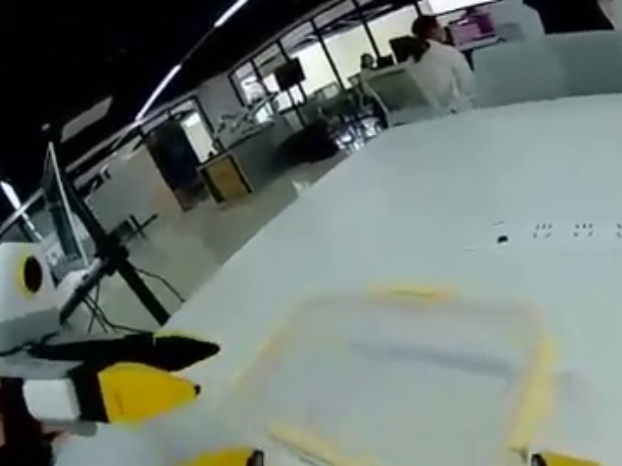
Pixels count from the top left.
Q1. Can you tell how far the spot at pixel column 399, row 288 is from the camera?
A: 9.8 inches
B: 19.2 inches
C: 7.0 inches
D: 13.7 inches
A1. D

Q2. Depth estimate for the spot at pixel column 111, row 175, please.
A: 153.9 inches
B: 218.0 inches
A2. B

Q3. I want to know how far the spot at pixel column 399, row 288 is from the spot at pixel column 477, row 212.
A: 5.7 inches
B: 12.2 inches
C: 8.4 inches
D: 3.9 inches
A3. A

Q4. From where the camera stands, is the spot at pixel column 468, row 262 or the spot at pixel column 499, row 111 closer?
A: the spot at pixel column 468, row 262
B: the spot at pixel column 499, row 111
A4. A

Q5. I want to know how far the spot at pixel column 380, row 376 is from the camera.
A: 3.7 inches
B: 6.2 inches
C: 10.3 inches
A5. C

Q6. I want to know how far the spot at pixel column 226, row 170 is from the camera.
A: 191.3 inches
B: 520.9 inches
C: 859.5 inches
D: 315.6 inches
A6. A

Q7. Depth of the spot at pixel column 477, row 212 from the viewer?
A: 25.6 inches
B: 15.8 inches
A7. B

